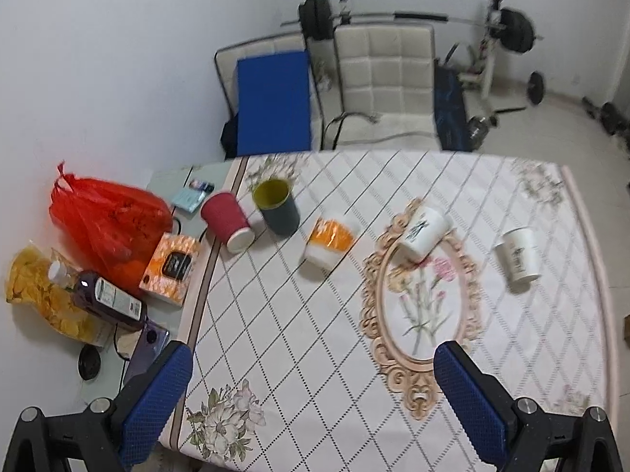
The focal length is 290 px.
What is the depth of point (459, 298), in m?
0.479
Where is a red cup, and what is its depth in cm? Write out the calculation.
Pixel: (222, 212)
Edge pixels: (214, 233), (243, 211)
Apparent size = √((243 - 214)² + (233 - 211)²) = 36 px
Physical size ≈ 7.5 cm
Depth = focal length · physical size / apparent size = 290 · 7.5 / 36 = 60.4 cm
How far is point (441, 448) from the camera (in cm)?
36.0
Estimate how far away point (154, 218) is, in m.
0.584
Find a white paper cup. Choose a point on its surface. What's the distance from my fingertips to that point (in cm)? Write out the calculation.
Where the fingertips would meet: pixel (312, 329), depth ≈ 13.1 cm
White paper cup: pixel (428, 225), depth ≈ 49.1 cm
Ahead = object depth - fingertip depth = 49.1 - 13.1 = 36.0 cm
Right of the fingertips ≈ 20.6 cm
Down from the fingertips ≈ -8.4 cm
Distance = √(ahead² + right² + down²) = √(36.0² + 20.6² + (-8.4)²) = 42.3 cm
